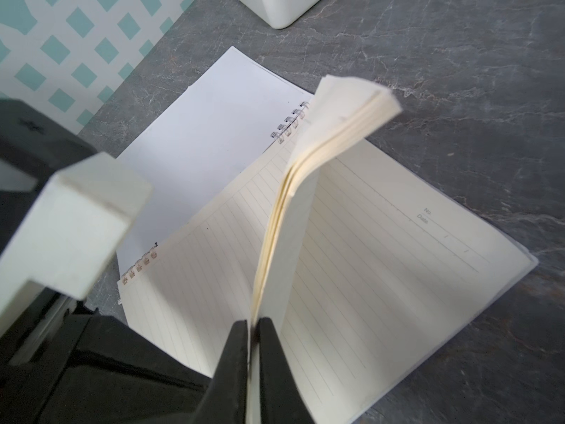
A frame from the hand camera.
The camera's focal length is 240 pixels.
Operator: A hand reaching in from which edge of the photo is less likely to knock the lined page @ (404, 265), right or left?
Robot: left
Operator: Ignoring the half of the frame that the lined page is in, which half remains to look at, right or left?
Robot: left
